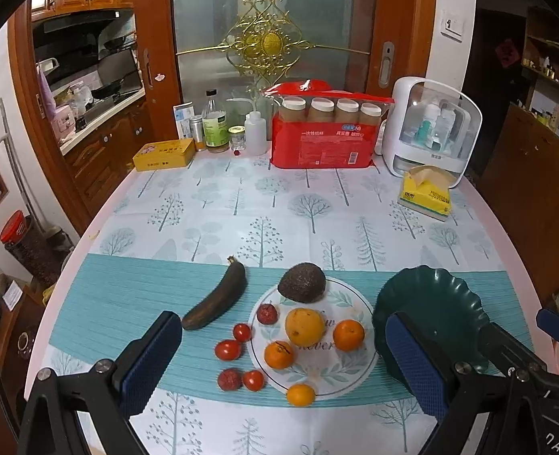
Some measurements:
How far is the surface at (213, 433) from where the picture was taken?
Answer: 9 inches.
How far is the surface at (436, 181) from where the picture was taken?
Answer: 20 inches.
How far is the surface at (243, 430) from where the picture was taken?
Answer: 9 inches.
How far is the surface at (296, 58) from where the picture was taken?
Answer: 24 inches.
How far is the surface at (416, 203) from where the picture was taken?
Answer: 21 inches.
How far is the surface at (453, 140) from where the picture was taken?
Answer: 21 inches.
